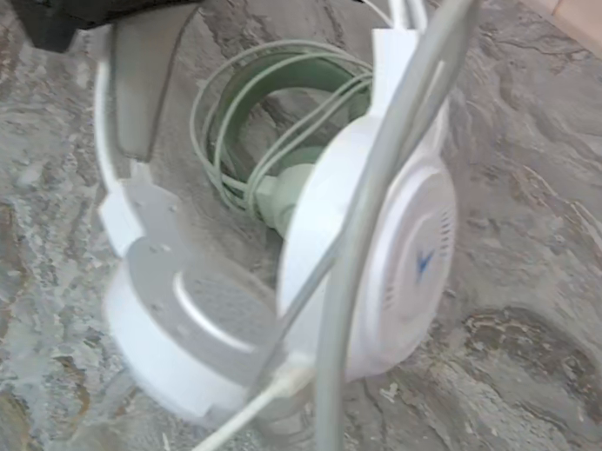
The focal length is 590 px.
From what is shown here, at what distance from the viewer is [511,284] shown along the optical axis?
49.3cm

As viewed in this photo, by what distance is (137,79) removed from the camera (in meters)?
0.30

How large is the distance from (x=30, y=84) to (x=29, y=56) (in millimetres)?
37

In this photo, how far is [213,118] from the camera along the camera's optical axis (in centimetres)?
54.3

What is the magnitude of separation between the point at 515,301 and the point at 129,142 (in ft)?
1.11

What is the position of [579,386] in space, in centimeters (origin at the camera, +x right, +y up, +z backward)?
(21.6, -11.4, -45.7)

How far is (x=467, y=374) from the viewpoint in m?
0.46

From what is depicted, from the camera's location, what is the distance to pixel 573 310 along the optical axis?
486 millimetres

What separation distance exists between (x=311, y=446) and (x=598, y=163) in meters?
0.38

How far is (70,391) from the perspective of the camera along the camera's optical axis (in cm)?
43.0

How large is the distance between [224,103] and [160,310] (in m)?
0.29

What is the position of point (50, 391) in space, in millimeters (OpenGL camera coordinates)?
(-172, -104, -429)

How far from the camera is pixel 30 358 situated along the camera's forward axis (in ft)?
1.44

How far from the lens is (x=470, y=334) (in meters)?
0.47

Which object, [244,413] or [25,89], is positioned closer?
[244,413]
